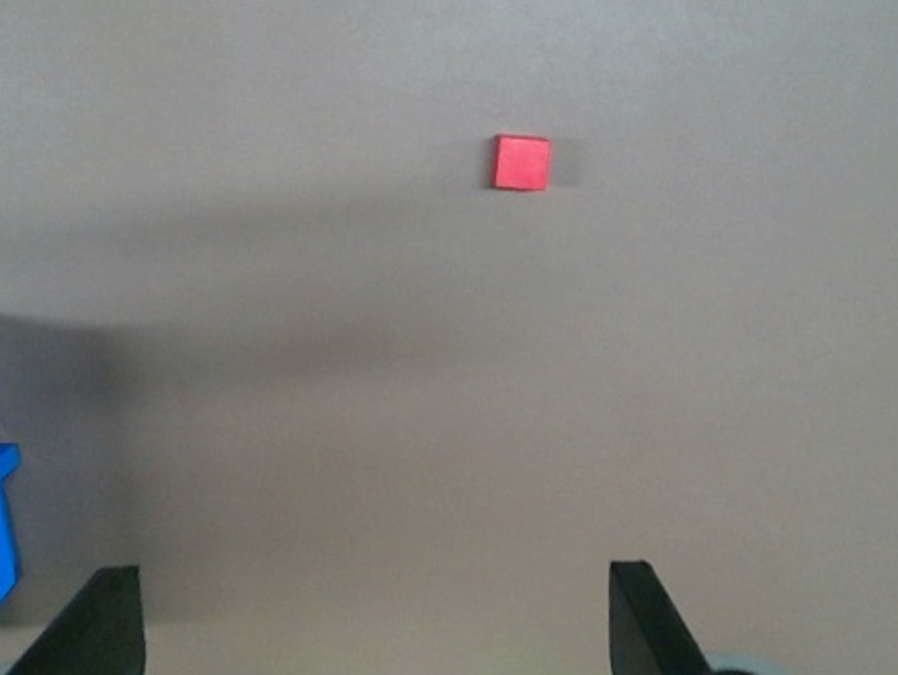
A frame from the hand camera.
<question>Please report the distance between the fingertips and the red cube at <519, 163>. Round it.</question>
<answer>Roughly 16 inches</answer>
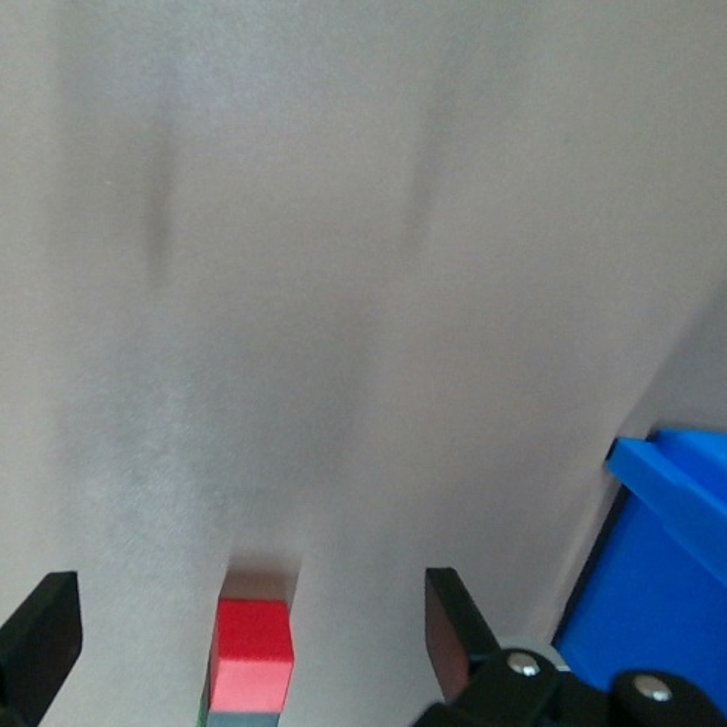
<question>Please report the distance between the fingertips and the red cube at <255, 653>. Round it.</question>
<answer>Roughly 5 inches</answer>
